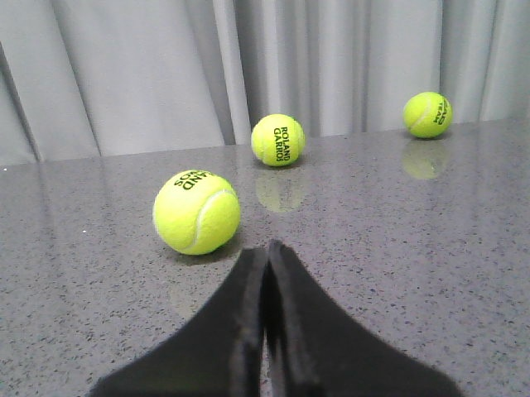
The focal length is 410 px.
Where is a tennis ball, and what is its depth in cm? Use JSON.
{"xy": [195, 207], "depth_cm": 30.1}
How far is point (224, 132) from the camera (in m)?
0.671
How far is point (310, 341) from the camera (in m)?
0.069
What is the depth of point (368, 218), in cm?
36.9
